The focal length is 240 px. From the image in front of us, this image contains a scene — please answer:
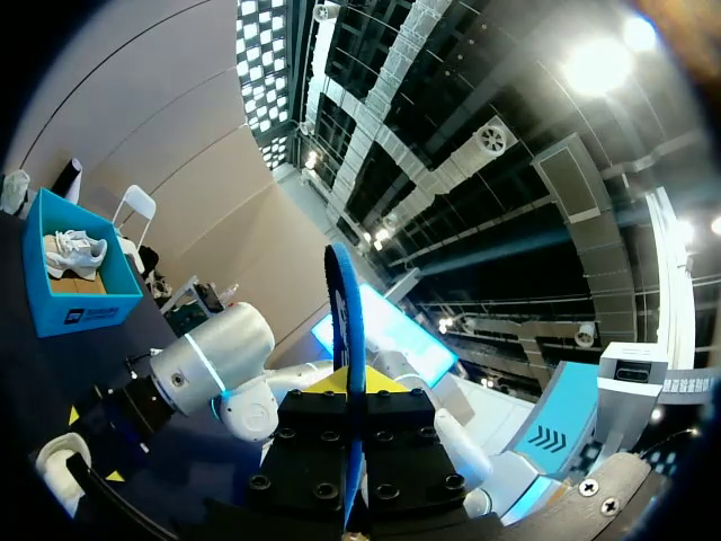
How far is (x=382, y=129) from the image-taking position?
5.284m

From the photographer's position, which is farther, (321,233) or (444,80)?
(444,80)

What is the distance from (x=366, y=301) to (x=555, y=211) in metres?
4.906

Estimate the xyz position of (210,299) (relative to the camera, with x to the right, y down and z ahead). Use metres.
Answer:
(-1.101, 0.171, 1.524)

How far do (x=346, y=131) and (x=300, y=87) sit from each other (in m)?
2.474

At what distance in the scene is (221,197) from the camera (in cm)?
216.3

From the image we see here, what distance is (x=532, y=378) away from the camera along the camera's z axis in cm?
656.3

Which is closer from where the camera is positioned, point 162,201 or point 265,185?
point 162,201

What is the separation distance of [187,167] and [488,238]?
6.514 metres

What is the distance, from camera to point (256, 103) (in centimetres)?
556.6

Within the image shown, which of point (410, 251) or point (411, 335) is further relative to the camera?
point (410, 251)

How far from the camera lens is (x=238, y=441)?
60.3cm

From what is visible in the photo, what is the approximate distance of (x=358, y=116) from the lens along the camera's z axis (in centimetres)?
544.1

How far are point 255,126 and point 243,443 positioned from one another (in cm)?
854.4

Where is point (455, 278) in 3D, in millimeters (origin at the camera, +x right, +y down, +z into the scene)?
(3259, 91, 7517)

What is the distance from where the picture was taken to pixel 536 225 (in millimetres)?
4350

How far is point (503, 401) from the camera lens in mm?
2427
